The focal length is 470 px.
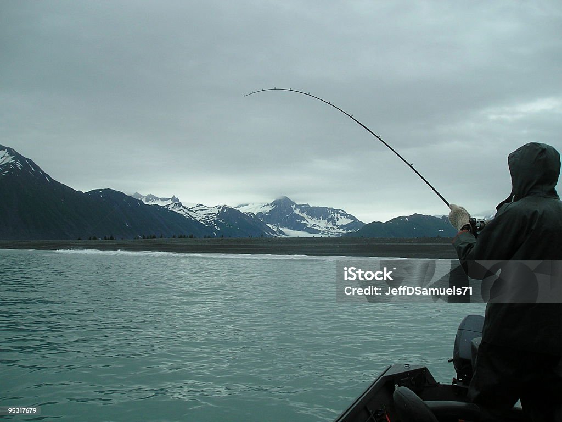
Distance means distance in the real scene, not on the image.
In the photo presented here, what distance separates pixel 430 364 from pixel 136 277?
27530 millimetres

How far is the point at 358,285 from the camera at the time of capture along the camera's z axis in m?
30.1

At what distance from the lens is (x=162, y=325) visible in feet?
48.1

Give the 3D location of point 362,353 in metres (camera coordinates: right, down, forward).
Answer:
(1.93, 3.37, 11.08)

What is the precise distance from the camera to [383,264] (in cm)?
4803

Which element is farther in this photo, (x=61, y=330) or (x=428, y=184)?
(x=61, y=330)

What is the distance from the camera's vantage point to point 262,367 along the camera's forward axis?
9992 mm

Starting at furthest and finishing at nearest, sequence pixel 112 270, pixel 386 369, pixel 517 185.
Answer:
pixel 112 270 > pixel 386 369 > pixel 517 185

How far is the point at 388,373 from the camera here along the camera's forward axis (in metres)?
5.02

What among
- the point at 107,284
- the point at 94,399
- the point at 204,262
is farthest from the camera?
the point at 204,262

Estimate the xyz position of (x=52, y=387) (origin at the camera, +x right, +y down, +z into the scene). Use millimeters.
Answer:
(-4249, 3277, 8719)

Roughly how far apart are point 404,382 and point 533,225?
2555 millimetres

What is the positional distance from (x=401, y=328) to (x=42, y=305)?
14.3 m

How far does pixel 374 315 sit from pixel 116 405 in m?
10.9

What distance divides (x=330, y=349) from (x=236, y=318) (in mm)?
5311

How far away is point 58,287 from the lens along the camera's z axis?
2638cm

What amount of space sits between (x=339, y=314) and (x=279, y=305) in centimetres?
328

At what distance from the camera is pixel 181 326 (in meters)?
14.4

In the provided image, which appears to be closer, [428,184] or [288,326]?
[428,184]

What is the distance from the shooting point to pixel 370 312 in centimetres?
1750

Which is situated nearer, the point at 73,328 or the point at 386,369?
the point at 386,369

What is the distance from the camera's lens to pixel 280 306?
1909 cm

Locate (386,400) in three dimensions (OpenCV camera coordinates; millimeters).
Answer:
(1076, 1925, 4766)
